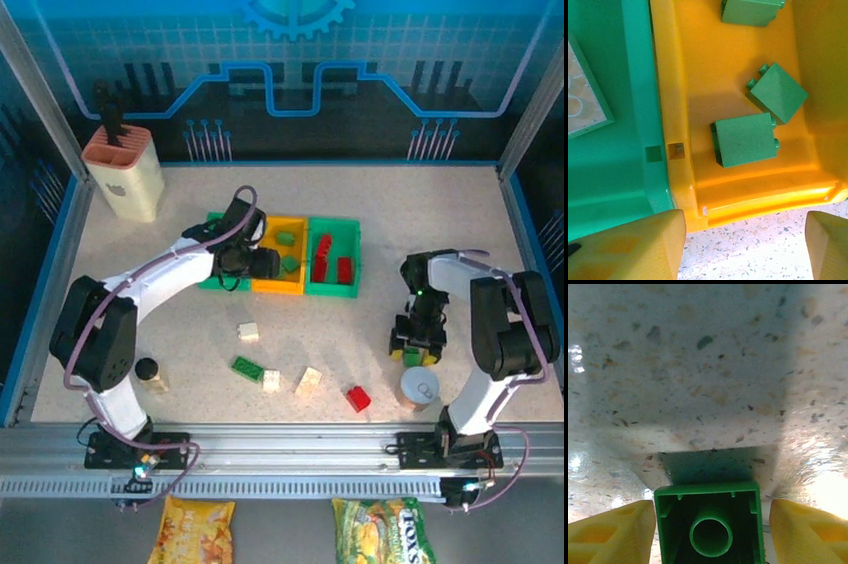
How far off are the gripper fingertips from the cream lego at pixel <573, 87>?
Distance is 13.1cm.

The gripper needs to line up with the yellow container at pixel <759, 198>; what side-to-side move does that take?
About 0.9cm right.

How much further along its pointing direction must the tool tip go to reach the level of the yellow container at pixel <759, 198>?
About 4.5cm.

